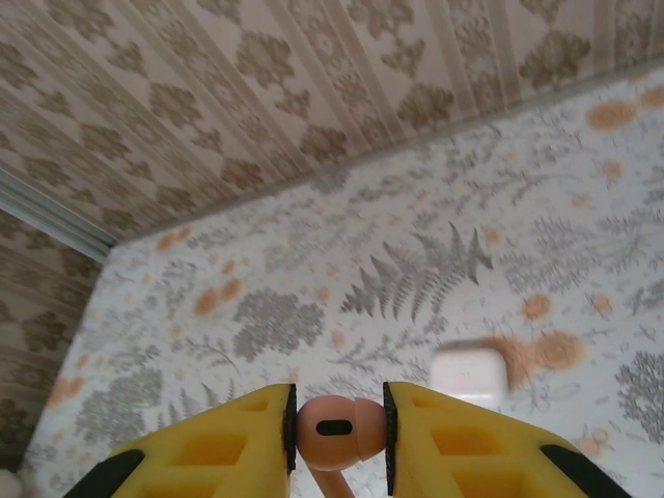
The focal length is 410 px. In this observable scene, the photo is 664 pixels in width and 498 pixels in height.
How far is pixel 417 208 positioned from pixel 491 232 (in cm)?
8.7

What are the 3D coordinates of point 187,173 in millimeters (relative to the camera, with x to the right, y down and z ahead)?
(-225, -114, 615)

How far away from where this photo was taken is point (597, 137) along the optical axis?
0.38m

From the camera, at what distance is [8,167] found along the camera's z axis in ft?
2.06

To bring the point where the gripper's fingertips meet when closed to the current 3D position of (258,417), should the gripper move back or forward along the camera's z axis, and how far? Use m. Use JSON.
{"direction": "back", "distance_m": 0.020}

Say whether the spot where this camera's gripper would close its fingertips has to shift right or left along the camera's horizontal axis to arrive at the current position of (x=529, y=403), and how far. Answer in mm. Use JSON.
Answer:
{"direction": "right", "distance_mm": 144}

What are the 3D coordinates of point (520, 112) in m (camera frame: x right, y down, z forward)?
(0.205, -0.150, 0.445)

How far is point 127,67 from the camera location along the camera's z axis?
47.0 cm

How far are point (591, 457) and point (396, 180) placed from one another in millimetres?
321

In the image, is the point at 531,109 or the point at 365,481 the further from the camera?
the point at 531,109

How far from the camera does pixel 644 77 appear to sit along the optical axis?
0.39 metres

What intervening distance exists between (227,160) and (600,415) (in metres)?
0.52

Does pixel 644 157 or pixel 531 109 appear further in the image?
pixel 531 109

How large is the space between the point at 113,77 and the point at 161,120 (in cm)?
7.3

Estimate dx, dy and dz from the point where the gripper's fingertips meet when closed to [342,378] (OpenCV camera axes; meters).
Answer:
(0.006, 0.086, 0.288)

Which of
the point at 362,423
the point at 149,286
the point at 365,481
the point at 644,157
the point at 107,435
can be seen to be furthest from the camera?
the point at 149,286

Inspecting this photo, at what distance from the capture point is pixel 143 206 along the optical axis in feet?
2.27

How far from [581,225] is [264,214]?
383mm

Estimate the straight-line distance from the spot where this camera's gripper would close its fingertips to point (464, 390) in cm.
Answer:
24.6

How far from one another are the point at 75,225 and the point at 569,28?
2.603ft

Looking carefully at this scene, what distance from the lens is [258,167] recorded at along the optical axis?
59.4 centimetres

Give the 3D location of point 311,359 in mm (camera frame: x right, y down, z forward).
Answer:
(-23, 112, 409)

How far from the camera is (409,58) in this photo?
1.440 feet

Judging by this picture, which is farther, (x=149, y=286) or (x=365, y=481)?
(x=149, y=286)

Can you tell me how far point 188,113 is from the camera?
520 millimetres

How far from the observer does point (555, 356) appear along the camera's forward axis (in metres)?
0.31

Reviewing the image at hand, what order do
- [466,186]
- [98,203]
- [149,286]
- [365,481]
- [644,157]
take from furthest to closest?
1. [98,203]
2. [149,286]
3. [466,186]
4. [644,157]
5. [365,481]
